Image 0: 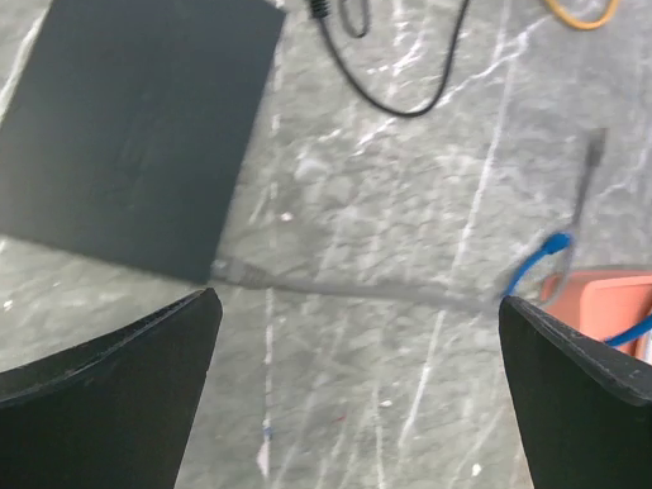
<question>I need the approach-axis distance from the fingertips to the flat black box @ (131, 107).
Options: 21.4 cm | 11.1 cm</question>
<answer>11.1 cm</answer>
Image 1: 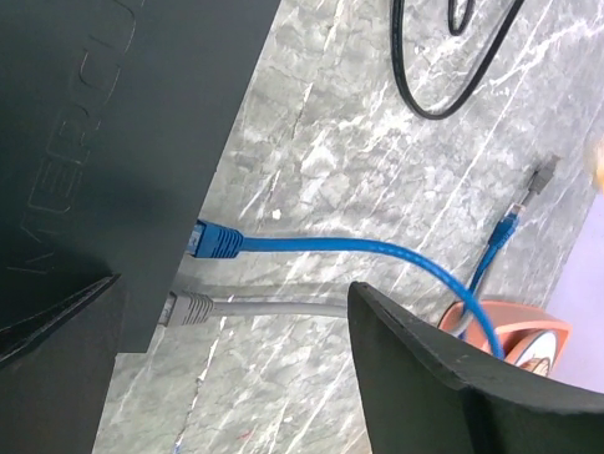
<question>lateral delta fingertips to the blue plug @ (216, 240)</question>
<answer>0.8 cm left</answer>
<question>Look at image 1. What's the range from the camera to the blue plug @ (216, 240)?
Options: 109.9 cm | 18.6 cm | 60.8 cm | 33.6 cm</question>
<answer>18.6 cm</answer>
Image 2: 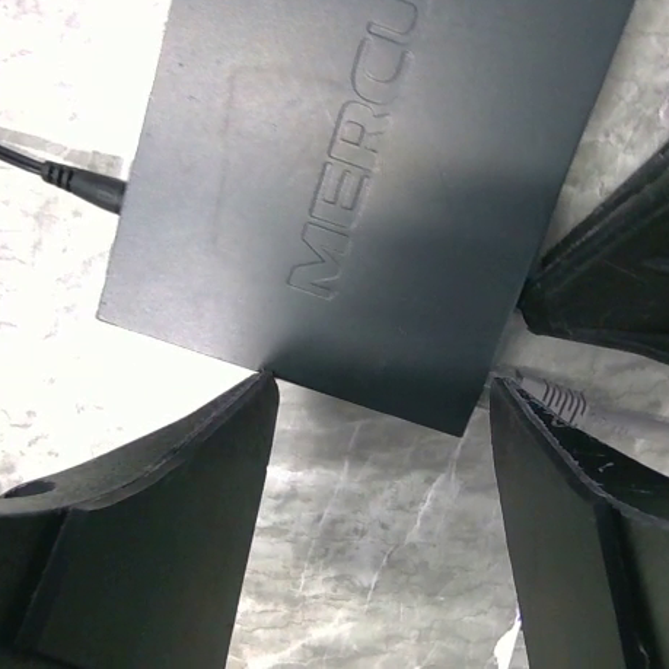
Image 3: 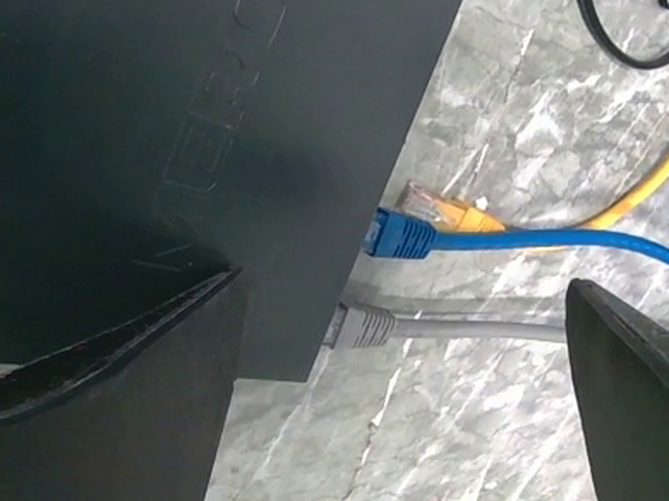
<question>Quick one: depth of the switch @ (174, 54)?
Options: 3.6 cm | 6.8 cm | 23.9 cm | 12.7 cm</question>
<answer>12.7 cm</answer>
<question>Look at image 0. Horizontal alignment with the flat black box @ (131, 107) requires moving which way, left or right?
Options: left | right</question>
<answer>left</answer>
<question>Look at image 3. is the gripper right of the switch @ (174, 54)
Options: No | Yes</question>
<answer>Yes</answer>
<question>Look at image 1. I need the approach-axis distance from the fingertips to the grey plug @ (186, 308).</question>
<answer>1.6 cm</answer>
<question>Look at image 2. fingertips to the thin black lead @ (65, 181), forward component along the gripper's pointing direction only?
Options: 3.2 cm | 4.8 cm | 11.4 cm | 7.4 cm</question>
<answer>4.8 cm</answer>
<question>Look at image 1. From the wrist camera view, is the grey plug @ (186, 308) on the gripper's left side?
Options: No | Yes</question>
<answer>Yes</answer>
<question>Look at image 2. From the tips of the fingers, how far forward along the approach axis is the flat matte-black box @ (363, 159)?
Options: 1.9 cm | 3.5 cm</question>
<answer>3.5 cm</answer>
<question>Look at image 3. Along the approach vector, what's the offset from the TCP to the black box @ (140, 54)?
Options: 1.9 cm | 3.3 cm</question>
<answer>1.9 cm</answer>
